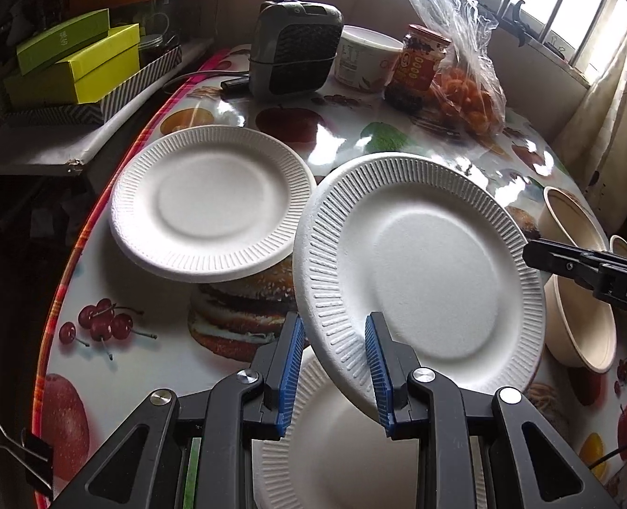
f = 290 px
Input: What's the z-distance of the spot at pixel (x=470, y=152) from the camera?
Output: Roughly 35.4 cm.
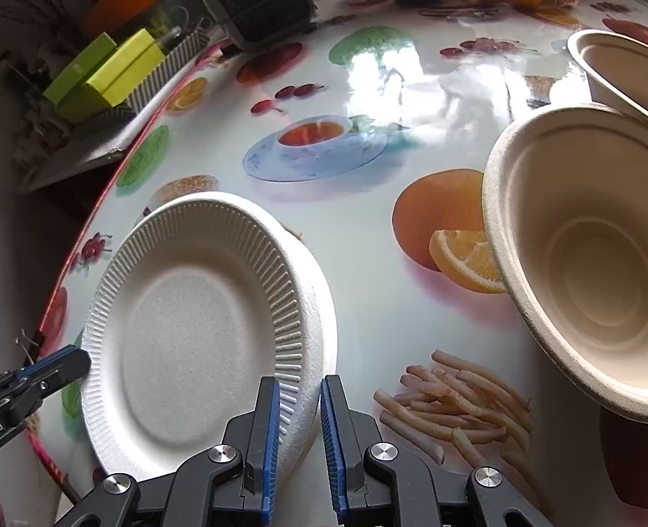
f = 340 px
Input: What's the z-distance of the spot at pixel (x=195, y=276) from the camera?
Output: Roughly 17.4 cm.
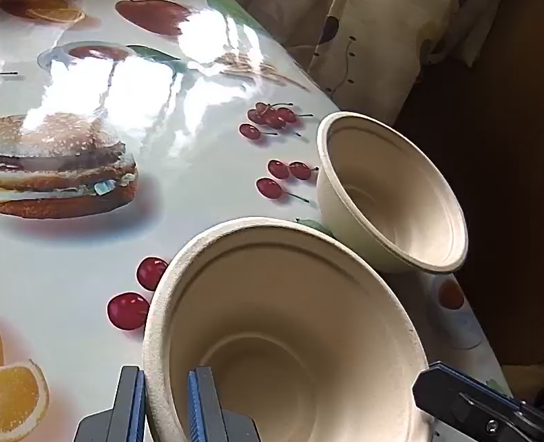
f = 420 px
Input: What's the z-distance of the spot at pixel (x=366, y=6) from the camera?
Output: Roughly 51.4 cm.
